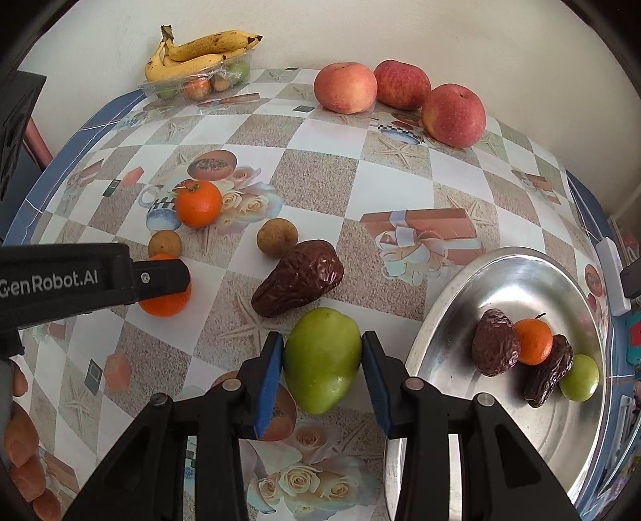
What's the actual width across the loose date?
2.9 centimetres.
How big is the loose date along its longest side?
5.5 centimetres.
which is nearer, the loose date or the green fruit
The green fruit.
How much distance separates the camera from the steel plate?
13.8 centimetres.
need distance the steel plate at x=521, y=276 to the loose date at x=298, y=278
16.1 centimetres.
